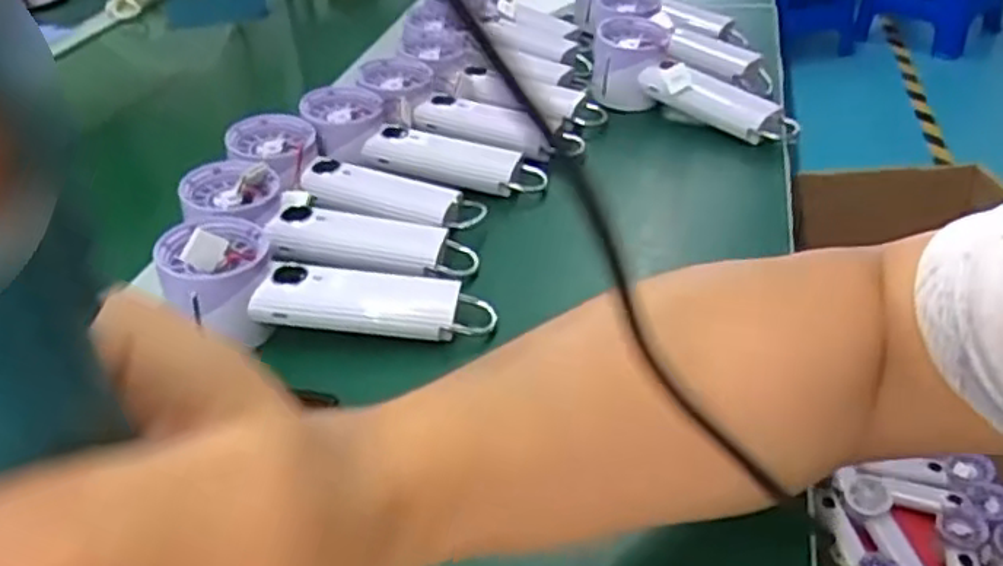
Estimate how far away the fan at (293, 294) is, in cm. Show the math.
Edges: (161, 236), (494, 331)
Physical span ≈ 20.6 cm
Span in pixels = √((494 - 161)² + (331 - 236)²) = 346 px
Focal length ≈ 810 px
Distance = focal length · physical span / span in pixels = 810 · 20.6 / 346 = 48.2 cm
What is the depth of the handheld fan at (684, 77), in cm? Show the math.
Edges: (593, 70), (797, 123)
Physical span ≈ 17.8 cm
Span in pixels = √((797 - 593)² + (123 - 70)²) = 211 px
Distance = focal length · physical span / span in pixels = 810 · 17.8 / 211 = 68.3 cm
